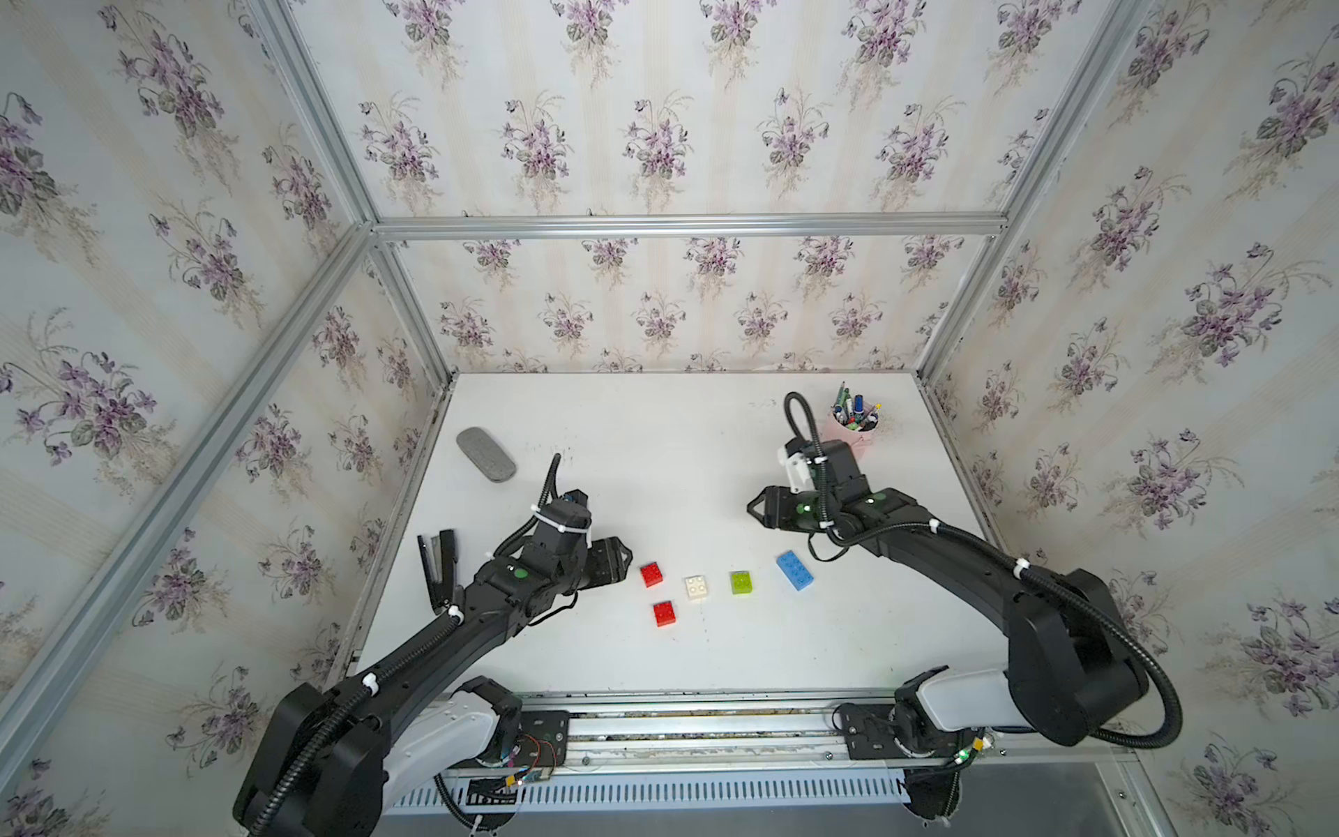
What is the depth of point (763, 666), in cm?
81.0
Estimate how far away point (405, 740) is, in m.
0.509
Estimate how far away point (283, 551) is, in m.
0.757
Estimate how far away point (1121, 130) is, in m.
0.762
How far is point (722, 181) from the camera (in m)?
0.939
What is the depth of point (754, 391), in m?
1.224
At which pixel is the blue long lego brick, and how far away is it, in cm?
(799, 575), 89.5 cm
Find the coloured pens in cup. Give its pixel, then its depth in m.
(849, 410), 1.026 m
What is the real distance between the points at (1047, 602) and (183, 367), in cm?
94.5
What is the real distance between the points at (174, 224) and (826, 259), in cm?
101.4
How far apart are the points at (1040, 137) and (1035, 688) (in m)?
0.882
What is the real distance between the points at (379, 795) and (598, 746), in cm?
36.2
